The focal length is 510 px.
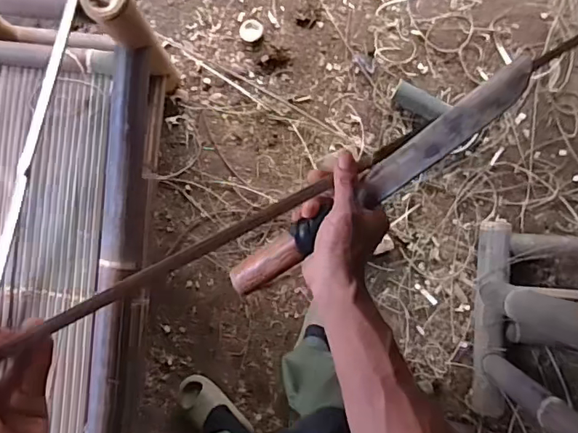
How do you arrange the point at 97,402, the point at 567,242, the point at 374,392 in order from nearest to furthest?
the point at 374,392 → the point at 97,402 → the point at 567,242

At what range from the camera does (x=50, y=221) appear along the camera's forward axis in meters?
1.049

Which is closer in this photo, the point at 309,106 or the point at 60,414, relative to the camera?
the point at 60,414

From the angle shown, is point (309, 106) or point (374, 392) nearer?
point (374, 392)

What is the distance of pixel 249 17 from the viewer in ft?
4.452

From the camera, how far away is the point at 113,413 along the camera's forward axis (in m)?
1.046

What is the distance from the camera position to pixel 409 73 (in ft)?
4.418

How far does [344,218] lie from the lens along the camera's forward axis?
454 millimetres

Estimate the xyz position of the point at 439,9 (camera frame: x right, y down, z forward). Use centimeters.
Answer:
(39.6, -54.6, 133.8)

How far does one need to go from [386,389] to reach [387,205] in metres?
0.978

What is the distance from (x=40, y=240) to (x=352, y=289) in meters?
0.826

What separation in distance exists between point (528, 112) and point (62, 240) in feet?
3.837

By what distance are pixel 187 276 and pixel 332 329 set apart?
0.953 metres

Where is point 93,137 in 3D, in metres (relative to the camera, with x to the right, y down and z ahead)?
(-0.407, -0.164, 1.058)

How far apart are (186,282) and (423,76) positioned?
83.3cm

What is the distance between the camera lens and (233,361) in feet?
4.433

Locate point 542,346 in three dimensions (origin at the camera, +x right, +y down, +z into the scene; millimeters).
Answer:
(653, 336, 1310)

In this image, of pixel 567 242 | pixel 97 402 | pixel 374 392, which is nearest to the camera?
pixel 374 392

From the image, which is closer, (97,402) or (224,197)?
(97,402)

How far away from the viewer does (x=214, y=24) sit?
136.1 cm

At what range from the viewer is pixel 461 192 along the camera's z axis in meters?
1.338

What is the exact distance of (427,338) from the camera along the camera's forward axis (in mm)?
1332

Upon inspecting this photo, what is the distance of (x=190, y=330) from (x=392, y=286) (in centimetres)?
54.7
